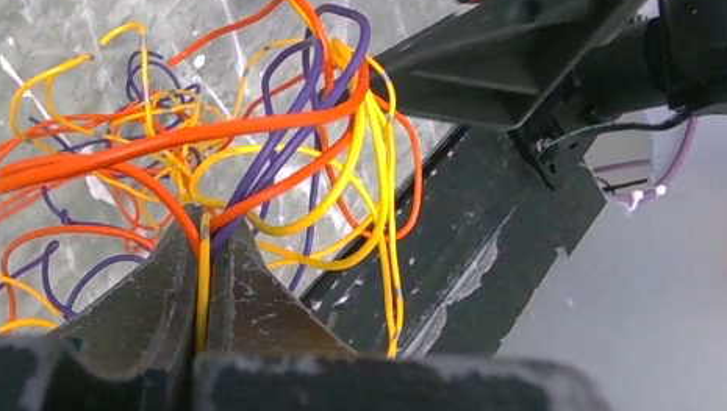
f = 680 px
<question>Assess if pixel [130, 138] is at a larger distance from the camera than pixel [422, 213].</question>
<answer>nope</answer>
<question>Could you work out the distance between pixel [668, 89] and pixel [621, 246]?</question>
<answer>133 millimetres</answer>
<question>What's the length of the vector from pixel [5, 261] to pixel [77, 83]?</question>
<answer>89 millimetres</answer>
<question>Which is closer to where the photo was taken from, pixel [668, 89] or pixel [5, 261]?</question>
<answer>pixel [5, 261]</answer>
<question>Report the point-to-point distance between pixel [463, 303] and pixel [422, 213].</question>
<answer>62 millimetres</answer>
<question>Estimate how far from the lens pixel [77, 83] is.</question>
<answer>302 millimetres</answer>
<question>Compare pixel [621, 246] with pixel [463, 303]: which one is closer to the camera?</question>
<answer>pixel [463, 303]</answer>
